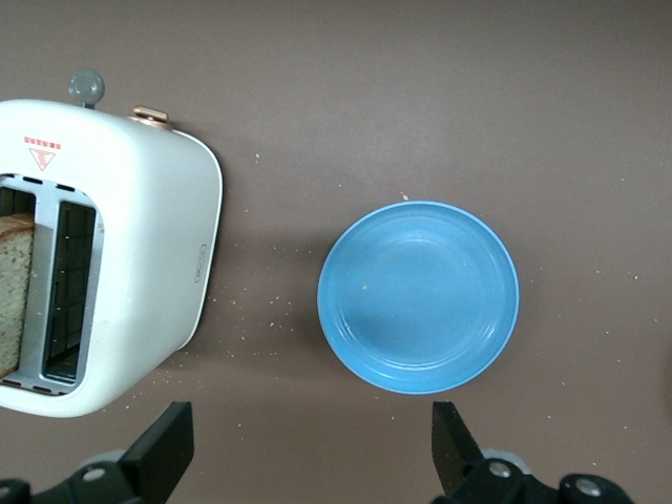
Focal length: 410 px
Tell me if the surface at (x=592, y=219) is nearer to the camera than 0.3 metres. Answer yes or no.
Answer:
no
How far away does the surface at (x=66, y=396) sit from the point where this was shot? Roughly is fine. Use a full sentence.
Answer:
Along the camera's viewing axis, the surface at (x=66, y=396) is 0.29 metres out.
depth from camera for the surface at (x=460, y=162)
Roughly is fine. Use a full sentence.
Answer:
The surface at (x=460, y=162) has a depth from the camera of 0.41 metres.
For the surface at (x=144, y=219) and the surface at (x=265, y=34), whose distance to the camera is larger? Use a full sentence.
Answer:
Comparing the surface at (x=144, y=219) with the surface at (x=265, y=34), the object at greater depth is the surface at (x=265, y=34).
